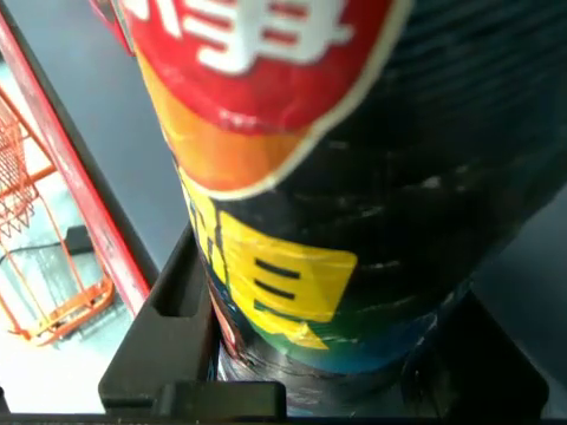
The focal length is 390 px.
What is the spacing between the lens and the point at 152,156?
0.271 meters

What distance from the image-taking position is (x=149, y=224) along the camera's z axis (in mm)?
239

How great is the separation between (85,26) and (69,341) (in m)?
1.058

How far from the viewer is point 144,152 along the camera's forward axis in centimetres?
27.3

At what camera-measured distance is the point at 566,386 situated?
0.192 metres

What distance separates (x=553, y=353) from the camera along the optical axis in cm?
20.0

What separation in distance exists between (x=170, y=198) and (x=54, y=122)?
127 millimetres

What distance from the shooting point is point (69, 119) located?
0.295 m

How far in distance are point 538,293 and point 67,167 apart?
313 mm

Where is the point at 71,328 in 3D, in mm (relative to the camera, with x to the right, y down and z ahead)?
(-642, 353, 1146)

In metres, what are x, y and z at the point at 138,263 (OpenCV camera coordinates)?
(-0.085, 0.030, 0.225)

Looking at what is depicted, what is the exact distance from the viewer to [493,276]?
0.732ft

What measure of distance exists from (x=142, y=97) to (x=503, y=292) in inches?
11.28

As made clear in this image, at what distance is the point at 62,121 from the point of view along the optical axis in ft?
0.969

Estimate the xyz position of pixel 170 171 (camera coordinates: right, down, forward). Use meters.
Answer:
(-0.077, -0.028, 0.263)

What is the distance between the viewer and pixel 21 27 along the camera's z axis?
0.375 m
